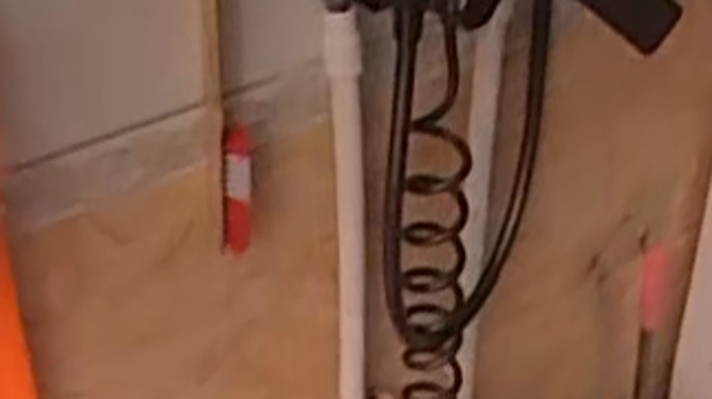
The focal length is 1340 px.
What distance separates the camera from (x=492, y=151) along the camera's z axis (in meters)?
1.024

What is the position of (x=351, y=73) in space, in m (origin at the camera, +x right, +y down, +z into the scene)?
(-0.003, -0.083, 0.892)

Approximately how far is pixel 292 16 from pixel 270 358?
272 millimetres

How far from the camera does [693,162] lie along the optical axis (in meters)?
1.287

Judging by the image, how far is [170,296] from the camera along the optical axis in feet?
2.988

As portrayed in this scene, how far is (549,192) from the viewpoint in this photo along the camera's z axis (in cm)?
113.7

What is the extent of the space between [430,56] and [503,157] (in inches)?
7.62

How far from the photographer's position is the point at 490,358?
121.9 centimetres

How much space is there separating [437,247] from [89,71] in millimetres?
307

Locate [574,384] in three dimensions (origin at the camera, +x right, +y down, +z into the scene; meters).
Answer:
(0.213, 0.181, 1.329)

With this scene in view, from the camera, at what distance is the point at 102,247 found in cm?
84.6

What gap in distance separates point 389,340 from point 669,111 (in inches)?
13.69

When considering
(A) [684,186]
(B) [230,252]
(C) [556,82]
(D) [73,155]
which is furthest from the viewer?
(A) [684,186]

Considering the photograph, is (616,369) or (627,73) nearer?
(627,73)

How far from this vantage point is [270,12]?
867 millimetres

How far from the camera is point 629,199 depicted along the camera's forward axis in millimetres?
1242

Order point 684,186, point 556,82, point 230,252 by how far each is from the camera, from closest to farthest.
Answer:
point 230,252, point 556,82, point 684,186

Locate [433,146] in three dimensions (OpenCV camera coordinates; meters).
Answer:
(0.054, -0.037, 0.948)

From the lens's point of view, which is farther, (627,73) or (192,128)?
(627,73)

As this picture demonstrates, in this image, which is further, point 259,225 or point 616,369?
point 616,369

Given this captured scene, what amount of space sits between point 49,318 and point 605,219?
56.1 cm

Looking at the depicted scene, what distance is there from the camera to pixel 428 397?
1.098m

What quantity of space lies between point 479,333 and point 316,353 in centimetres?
19.0
